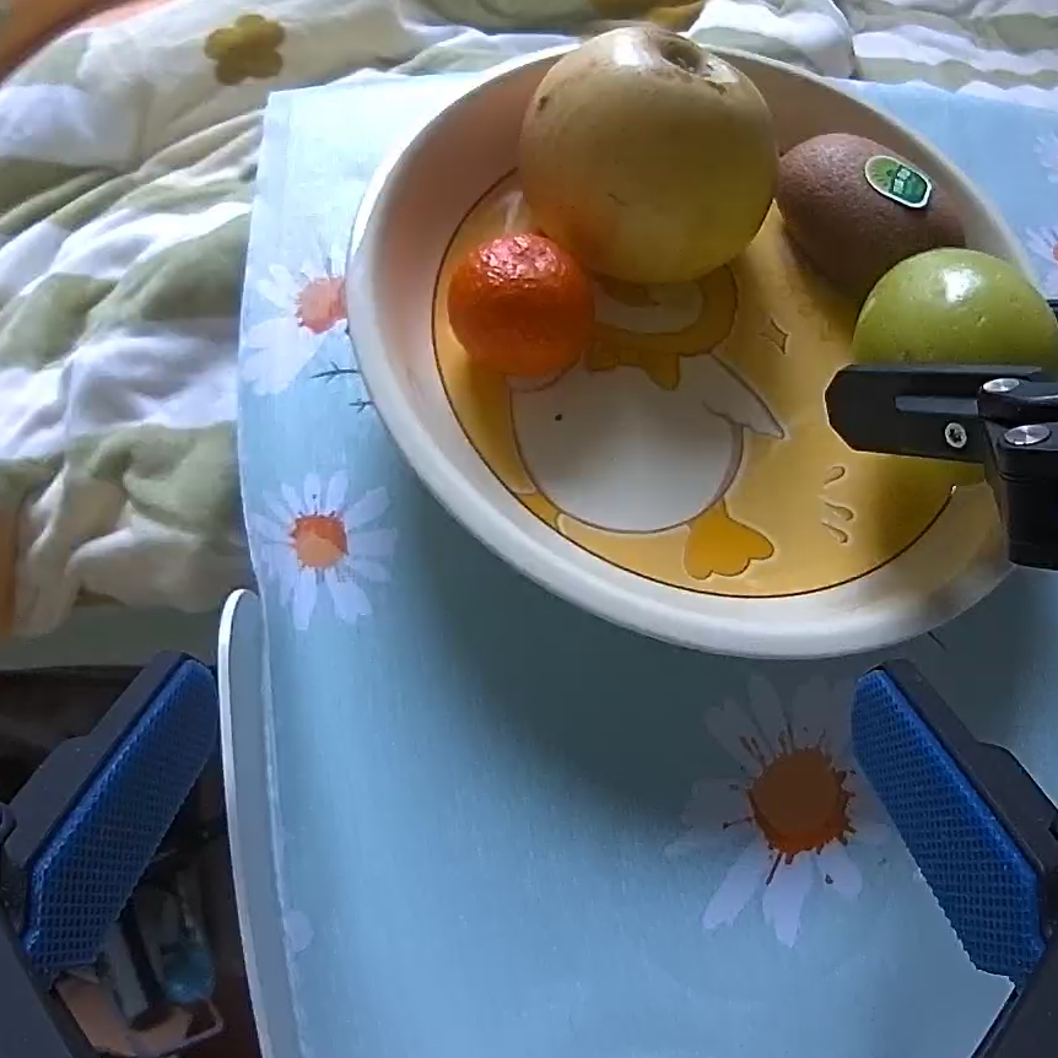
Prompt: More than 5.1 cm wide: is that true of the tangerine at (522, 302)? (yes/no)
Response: No

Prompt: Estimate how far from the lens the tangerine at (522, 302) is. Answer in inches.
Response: ~6.7 in

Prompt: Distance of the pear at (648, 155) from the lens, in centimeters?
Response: ~16.9 cm

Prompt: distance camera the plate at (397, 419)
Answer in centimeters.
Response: ~15.4 cm

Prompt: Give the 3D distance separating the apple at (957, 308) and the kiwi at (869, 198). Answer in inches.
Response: ~2.3 in

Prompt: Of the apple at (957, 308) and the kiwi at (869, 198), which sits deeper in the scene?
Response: The kiwi

